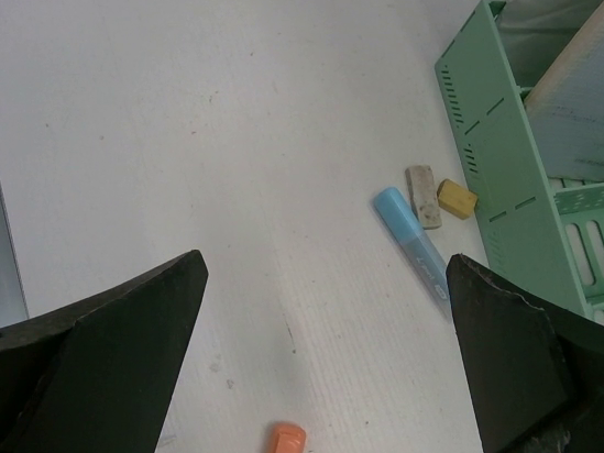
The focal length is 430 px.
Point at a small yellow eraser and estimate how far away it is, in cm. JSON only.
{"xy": [457, 199], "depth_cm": 36.3}
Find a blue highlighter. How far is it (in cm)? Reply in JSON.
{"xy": [391, 205], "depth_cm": 34.1}
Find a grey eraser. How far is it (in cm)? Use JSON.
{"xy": [420, 176], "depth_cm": 36.3}
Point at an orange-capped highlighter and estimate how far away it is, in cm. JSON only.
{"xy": [288, 438], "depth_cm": 27.8}
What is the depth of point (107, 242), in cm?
29.9
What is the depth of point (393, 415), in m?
0.312
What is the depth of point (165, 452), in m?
0.272
